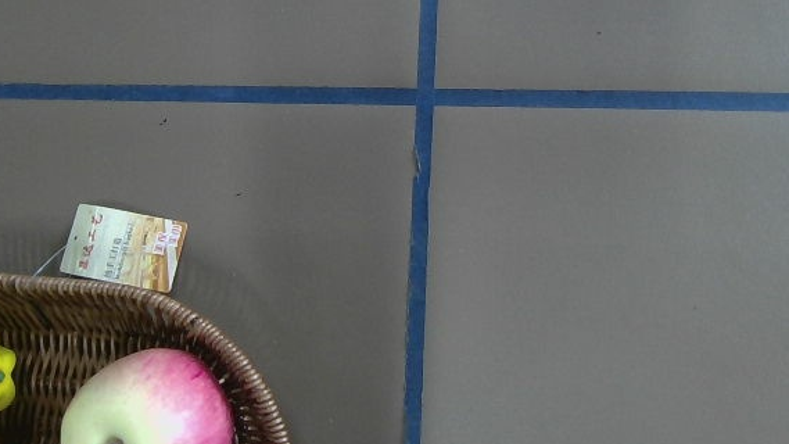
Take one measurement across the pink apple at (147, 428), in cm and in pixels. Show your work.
True size ≈ 7.9 cm
Endpoints: (61, 428), (232, 428)
Size in the image = 232 - 61 = 171 px
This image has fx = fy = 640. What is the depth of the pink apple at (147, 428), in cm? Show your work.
Distance = focal length · true size / size in the image = 640 · 7.9 / 171 = 29.6 cm
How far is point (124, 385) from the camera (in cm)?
30.5
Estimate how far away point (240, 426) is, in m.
0.361
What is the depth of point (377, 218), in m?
0.367
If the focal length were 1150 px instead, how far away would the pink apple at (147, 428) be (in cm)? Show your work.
Distance = focal length · true size / size in the image = 1150 · 7.9 / 171 = 53.1 cm
